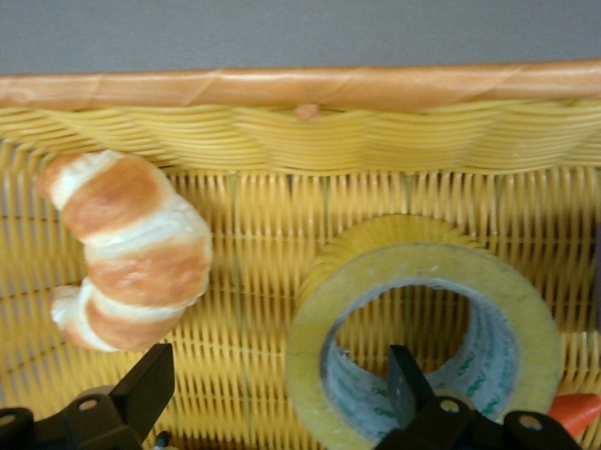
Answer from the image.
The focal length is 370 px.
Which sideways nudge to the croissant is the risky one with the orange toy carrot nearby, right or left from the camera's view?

right

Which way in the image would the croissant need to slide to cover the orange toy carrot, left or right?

right

